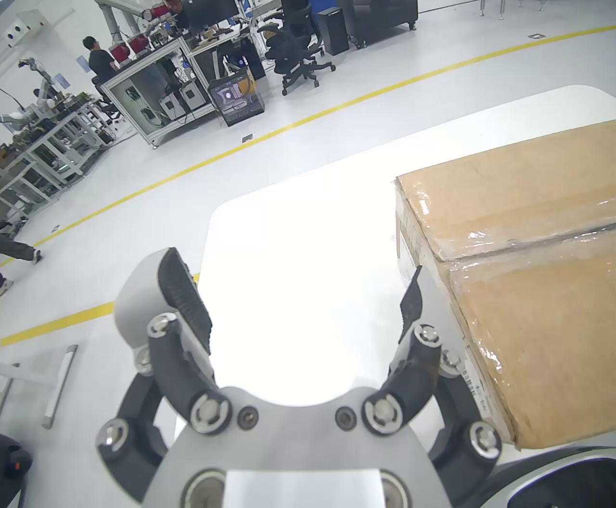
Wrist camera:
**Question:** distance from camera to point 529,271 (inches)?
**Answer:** Roughly 6.3 inches.

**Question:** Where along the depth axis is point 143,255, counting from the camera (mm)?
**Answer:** Roughly 1713 millimetres.

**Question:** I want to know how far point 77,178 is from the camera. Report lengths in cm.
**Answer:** Roughly 350.1 centimetres.

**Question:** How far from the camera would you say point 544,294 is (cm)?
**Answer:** Roughly 14.9 centimetres.

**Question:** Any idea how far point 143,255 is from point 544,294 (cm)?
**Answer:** Roughly 207.4 centimetres.

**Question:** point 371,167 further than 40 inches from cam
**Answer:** No.

